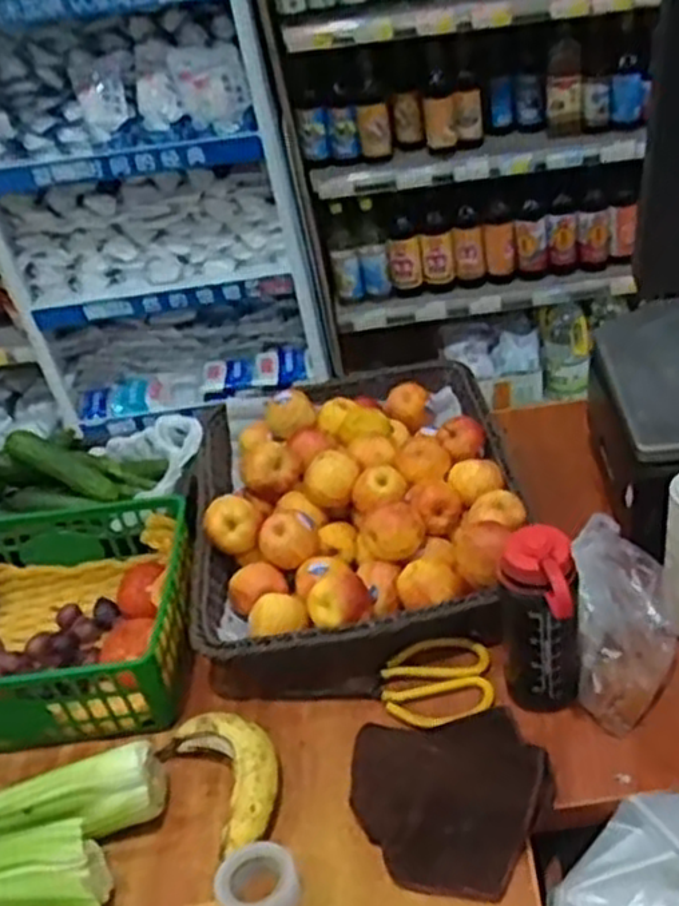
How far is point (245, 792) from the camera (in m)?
0.762
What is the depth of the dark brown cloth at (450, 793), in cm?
74.2
